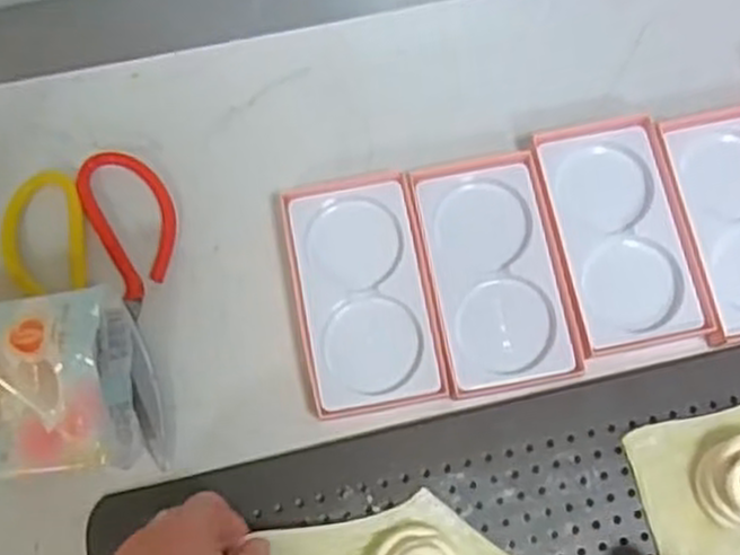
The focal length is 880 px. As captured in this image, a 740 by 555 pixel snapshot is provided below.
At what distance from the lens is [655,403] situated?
21.58 inches

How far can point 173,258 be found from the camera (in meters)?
0.580

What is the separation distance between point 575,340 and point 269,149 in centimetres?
24.0

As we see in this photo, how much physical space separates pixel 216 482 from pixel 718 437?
1.008 ft

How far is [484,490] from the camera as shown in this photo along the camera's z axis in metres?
0.532

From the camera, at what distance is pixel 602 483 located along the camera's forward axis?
1.752 ft

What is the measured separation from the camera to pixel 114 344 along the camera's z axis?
0.551m

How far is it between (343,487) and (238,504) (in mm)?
64

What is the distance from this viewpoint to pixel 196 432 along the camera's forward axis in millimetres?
547

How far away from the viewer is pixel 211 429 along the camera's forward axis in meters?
0.549

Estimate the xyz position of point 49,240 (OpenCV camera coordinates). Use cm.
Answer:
(-20.9, -2.4, 57.5)

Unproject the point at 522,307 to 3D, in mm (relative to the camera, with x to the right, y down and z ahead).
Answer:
(96, 19, 555)

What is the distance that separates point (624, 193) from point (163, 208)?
0.301 meters

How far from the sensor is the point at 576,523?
1.731 feet

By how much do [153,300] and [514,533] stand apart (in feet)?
0.882

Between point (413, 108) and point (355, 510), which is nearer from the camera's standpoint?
point (355, 510)

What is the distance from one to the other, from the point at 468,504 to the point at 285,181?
0.243 m

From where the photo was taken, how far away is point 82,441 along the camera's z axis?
1.659ft

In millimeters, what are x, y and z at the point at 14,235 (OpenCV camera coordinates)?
(-233, -28, 577)

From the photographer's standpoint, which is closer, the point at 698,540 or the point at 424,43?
the point at 698,540

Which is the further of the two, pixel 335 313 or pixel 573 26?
pixel 573 26
